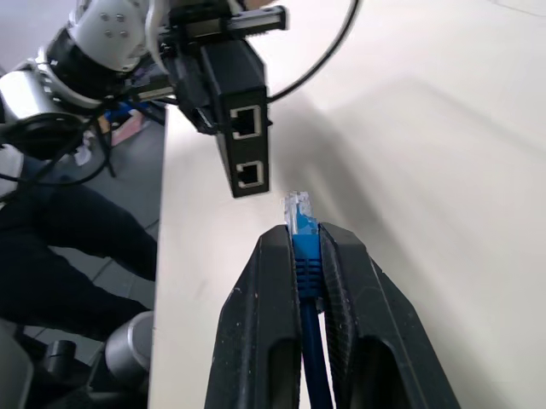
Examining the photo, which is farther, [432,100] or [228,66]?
[432,100]

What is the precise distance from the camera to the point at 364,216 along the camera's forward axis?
0.750 ft

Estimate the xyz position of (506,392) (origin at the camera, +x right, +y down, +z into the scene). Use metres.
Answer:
(0.102, 0.081, 0.143)

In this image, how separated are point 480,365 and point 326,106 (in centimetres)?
24.0

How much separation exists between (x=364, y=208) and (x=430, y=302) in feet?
0.250

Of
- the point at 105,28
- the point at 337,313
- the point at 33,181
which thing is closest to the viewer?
the point at 337,313

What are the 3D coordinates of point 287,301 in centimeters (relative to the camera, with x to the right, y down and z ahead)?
(0.3, 1.8, 6.3)

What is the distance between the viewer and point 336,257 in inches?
2.91

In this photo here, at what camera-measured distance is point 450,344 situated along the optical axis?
163 mm

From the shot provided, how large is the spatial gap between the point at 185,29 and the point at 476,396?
0.215 meters

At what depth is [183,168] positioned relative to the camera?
35.6cm

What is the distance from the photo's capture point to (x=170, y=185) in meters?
0.348

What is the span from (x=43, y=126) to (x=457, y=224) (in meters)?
0.303

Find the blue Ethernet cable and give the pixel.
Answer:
[304, 273]

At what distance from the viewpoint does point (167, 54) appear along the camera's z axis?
170mm

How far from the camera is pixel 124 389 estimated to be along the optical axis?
38.6 centimetres

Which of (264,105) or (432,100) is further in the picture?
(432,100)

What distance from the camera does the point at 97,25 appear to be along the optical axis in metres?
0.226
